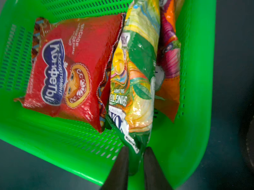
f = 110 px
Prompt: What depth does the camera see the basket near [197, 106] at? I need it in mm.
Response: Its depth is about 93 millimeters.

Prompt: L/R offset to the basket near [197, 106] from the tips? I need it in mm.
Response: Close to 57 millimeters to the right.

